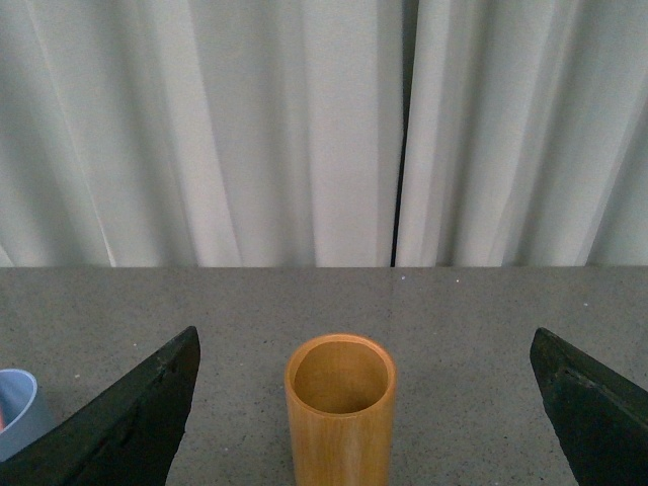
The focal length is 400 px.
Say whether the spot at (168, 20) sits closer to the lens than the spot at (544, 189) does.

yes

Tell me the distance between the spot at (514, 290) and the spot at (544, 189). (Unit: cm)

The distance of the spot at (514, 290) from the spot at (544, 189) is about 17.0 cm.

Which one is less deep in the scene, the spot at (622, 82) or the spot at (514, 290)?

Comparing the spot at (622, 82) and the spot at (514, 290), the smaller distance from the camera belongs to the spot at (622, 82).

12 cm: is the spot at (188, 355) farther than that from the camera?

no

